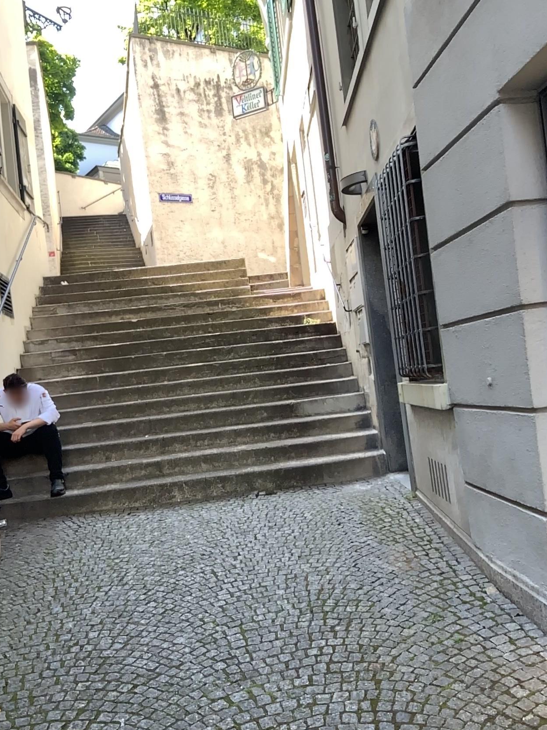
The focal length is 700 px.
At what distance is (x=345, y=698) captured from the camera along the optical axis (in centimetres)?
245

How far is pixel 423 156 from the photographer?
3547 millimetres

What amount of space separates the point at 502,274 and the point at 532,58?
2.72ft

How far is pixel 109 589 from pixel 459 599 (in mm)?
1855

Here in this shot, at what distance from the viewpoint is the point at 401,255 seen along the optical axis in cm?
419

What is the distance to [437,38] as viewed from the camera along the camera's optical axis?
10.6 feet

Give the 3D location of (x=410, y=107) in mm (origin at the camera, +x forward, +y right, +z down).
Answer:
(3765, 735, -1378)

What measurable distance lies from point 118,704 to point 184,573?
4.40 feet

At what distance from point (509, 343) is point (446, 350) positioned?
2.14 feet

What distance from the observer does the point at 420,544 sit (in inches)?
155

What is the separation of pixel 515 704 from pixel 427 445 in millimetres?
2130

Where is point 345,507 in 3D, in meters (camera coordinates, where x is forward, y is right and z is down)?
(4.93, 0.50, 1.00)

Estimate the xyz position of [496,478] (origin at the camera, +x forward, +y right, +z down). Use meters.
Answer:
(3.12, 0.99, 0.50)

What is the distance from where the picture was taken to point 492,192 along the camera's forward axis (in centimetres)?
286

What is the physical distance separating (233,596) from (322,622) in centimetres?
60

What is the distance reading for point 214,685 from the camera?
2.65 metres

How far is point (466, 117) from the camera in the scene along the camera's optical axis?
2.97 m

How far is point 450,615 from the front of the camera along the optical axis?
2.98 m
